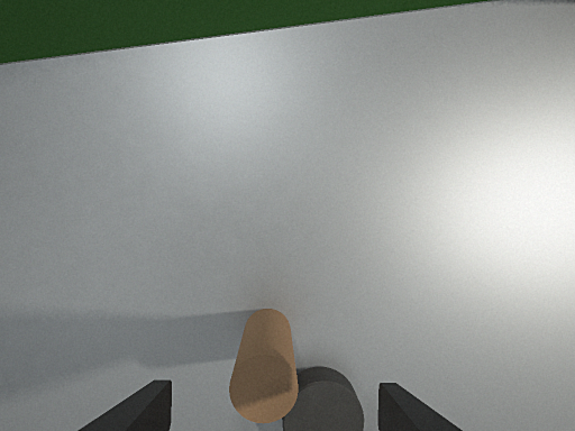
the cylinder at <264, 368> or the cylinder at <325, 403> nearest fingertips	the cylinder at <264, 368>
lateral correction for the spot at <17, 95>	16.9 cm to the left
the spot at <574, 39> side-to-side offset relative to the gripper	20.2 cm to the right
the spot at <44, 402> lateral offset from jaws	15.2 cm to the left
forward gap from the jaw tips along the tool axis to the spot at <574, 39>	12.3 cm
